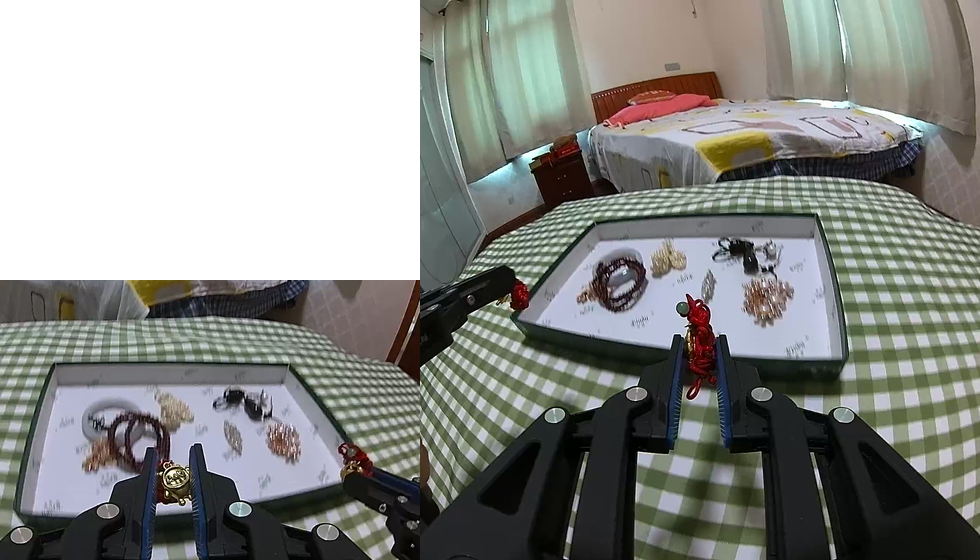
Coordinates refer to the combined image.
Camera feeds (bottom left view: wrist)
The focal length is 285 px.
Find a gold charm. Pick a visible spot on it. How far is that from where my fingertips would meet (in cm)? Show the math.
Where the fingertips would meet: at (174, 459), depth ≈ 13.1 cm
Gold charm: at (176, 481), depth ≈ 12.1 cm
Ahead = object depth - fingertip depth = 12.1 - 13.1 = -1.0 cm
Right of the fingertips ≈ 0.1 cm
Down from the fingertips ≈ 0.8 cm
Straight-line distance = √(ahead² + right² + down²) = √((-1.0)² + 0.1² + 0.8²) = 1.3 cm
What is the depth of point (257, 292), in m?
1.106
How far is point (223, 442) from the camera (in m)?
0.300
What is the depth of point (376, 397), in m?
0.420
